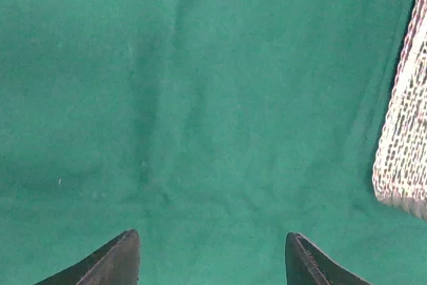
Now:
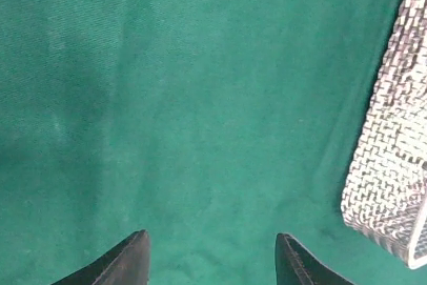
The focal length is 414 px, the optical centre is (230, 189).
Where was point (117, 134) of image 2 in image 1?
[174, 66]
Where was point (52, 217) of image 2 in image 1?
[119, 128]
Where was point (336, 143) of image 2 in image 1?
[365, 115]
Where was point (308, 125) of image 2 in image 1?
[338, 92]
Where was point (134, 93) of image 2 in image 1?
[189, 34]
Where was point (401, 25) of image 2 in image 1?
[420, 10]
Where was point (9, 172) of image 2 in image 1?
[92, 82]
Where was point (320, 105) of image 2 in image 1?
[348, 75]
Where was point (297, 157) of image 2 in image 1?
[328, 121]
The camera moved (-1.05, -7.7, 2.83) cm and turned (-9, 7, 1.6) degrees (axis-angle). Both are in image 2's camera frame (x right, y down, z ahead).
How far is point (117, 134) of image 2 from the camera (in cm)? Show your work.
Same point in image 1: (174, 66)
Lens distortion: small
With the camera's turn undone = (174, 66) rotated by (9, -7, -1.6) degrees = (111, -11)
Parallax in y = -11 − 134 = -145 px
Pixels from centre = -11 − 189 = -200 px
Depth = (focal length × move down − pixels from centre × move ahead) ÷ parallax = (414 × (-7.7) − (-200) × 2.83) ÷ (-145) = (-3187.8 − (-566)) ÷ (-145) = -2621.8 ÷ (-145) = 18.1 cm
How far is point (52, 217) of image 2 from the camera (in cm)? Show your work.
Same point in image 1: (119, 128)
Lens distortion: small
With the camera's turn undone = (119, 128) rotated by (9, -7, -1.6) degrees = (54, 59)
Parallax in y = 59 − 217 = -158 px
Pixels from centre = 59 − 189 = -130 px
Depth = (focal length × move down − pixels from centre × move ahead) ÷ parallax = (414 × (-7.7) − (-130) × 2.83) ÷ (-158) = (-3187.8 − (-367.9)) ÷ (-158) = -2819.9 ÷ (-158) = 17.8 cm
